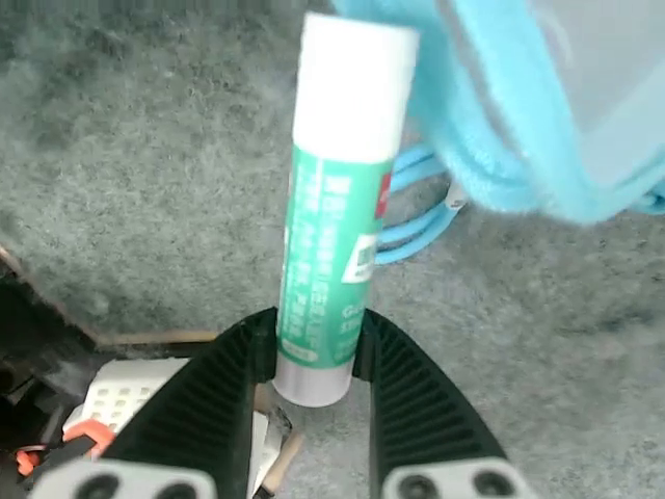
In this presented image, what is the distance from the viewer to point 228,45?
0.541 ft

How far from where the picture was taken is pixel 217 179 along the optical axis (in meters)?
0.189

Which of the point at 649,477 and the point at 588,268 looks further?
the point at 649,477

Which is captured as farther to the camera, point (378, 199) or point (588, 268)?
point (588, 268)

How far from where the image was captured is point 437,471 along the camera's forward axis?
78 mm

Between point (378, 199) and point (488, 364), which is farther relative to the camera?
point (488, 364)

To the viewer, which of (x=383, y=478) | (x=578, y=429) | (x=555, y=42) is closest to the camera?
(x=383, y=478)

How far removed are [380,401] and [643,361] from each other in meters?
0.187

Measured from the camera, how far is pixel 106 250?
8.16 inches

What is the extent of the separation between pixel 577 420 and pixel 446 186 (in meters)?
0.152

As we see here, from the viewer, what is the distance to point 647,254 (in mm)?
197

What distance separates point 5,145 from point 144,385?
0.118m

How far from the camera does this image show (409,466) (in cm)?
8.2

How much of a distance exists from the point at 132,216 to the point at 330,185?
13.7 centimetres

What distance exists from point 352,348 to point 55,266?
163 millimetres

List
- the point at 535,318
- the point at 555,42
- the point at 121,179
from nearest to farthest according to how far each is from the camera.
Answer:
the point at 555,42 → the point at 121,179 → the point at 535,318

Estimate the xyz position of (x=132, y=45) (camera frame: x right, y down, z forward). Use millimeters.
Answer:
(-74, -72, 166)

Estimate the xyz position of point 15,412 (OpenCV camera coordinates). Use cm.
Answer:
(-16.8, 8.3, 23.9)

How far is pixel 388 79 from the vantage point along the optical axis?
8.4 cm

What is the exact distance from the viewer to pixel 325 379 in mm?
119

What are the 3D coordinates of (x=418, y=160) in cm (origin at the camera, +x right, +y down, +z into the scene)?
(2.9, -3.4, 18.1)

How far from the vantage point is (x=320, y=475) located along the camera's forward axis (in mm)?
275
